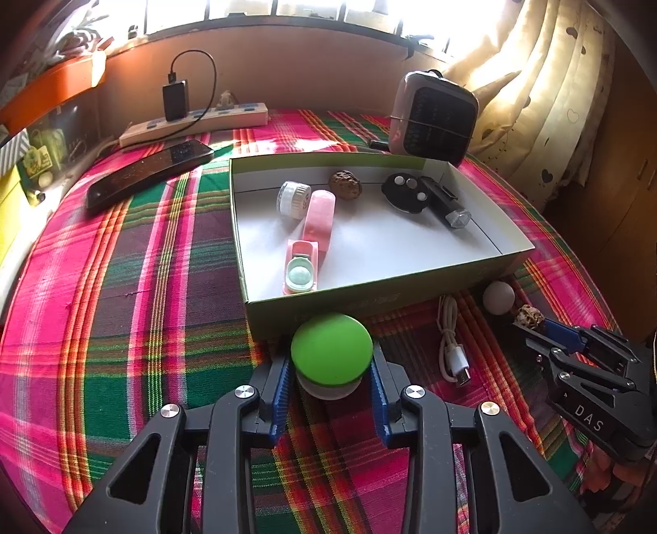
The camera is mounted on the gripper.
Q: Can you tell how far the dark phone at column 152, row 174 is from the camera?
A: about 7.9 in
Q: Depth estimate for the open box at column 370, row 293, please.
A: about 4.8 in
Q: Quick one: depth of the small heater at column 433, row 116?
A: about 9.9 in
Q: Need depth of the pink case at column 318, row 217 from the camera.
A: about 6.4 in
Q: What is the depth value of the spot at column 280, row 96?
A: about 16.7 in
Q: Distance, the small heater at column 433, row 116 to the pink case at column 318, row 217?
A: about 9.1 in
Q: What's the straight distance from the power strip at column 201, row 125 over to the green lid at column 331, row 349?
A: about 15.2 in
